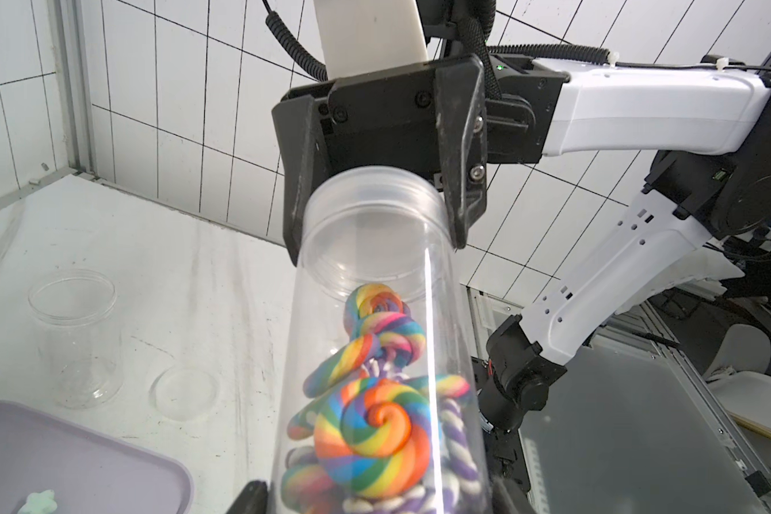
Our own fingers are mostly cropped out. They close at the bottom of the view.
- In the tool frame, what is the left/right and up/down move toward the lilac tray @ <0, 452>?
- Go 32.4 centimetres to the left and 18.8 centimetres down.
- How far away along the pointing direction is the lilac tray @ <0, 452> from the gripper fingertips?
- 17.5 centimetres.
